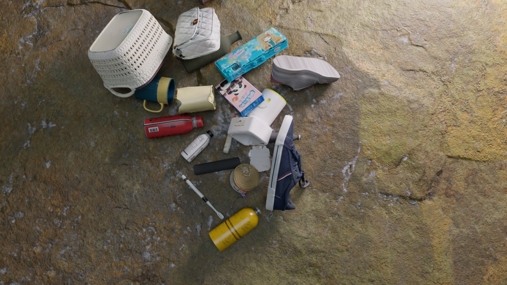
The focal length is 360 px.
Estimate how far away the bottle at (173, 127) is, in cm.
113.0
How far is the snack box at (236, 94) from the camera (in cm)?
112.3
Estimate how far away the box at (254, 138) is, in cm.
111.2
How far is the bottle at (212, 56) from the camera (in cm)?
115.4
